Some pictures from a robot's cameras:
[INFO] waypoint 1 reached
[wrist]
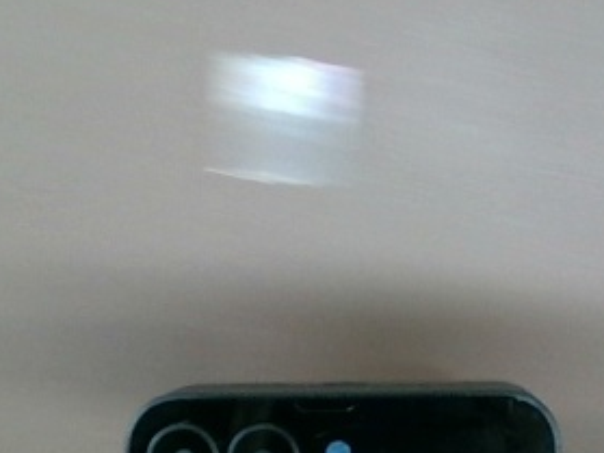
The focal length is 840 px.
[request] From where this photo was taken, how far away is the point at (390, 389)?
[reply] 136 mm
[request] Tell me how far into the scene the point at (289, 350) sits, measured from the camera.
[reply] 209 mm
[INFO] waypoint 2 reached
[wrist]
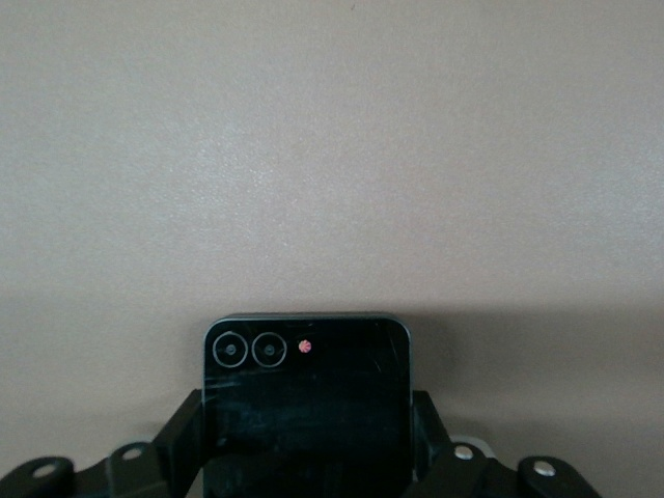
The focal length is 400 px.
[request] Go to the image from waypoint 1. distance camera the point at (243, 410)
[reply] 134 mm
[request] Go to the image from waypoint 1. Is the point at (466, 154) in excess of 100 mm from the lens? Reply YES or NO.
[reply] YES
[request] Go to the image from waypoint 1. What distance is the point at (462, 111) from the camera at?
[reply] 201 mm
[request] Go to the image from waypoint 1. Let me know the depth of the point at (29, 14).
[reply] 216 mm
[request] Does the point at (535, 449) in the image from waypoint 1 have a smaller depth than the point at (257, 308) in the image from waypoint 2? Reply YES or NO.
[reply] YES
